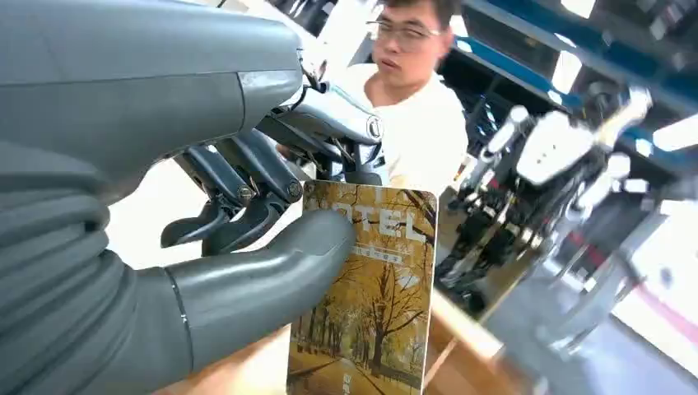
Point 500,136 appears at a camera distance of 7.0 ft.
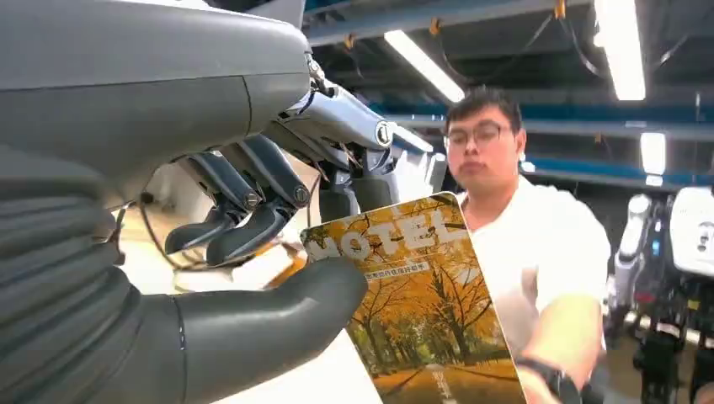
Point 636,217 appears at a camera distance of 5.9 ft.
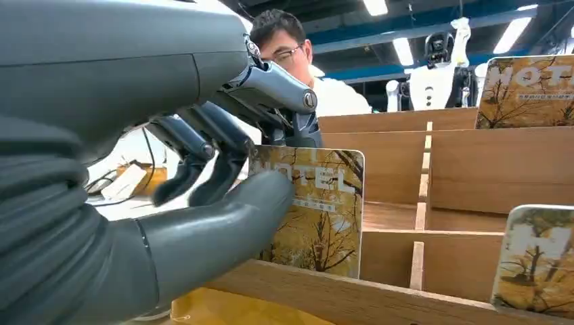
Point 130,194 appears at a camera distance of 2.1 ft.
